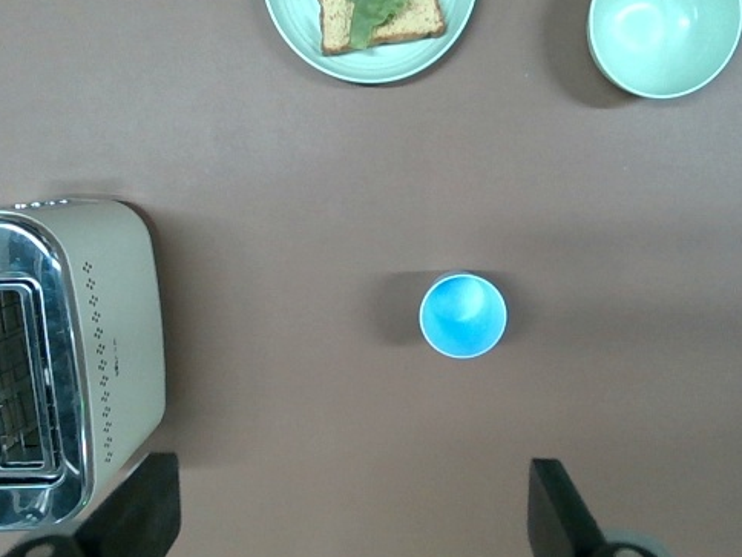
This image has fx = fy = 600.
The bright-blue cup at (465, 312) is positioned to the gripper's right.
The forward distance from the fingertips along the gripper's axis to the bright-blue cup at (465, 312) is 43.7 cm.
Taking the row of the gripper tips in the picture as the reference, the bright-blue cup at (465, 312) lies above it.
